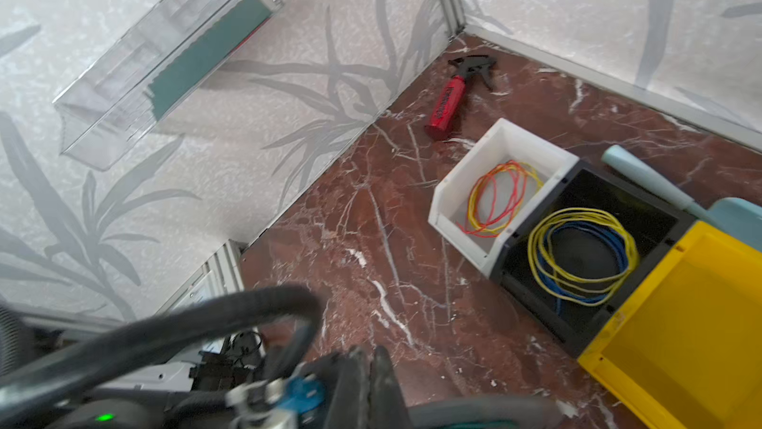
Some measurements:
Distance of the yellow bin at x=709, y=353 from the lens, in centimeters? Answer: Roughly 33.3 centimeters from the viewpoint.
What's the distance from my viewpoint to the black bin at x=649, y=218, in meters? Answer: 0.364 meters, roughly.
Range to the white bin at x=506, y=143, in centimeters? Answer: It's roughly 49.3 centimeters from the lens.
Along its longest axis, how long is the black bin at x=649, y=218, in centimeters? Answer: 18.0 centimeters.
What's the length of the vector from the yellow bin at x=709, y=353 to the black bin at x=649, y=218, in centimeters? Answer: Looks like 13.6 centimeters.
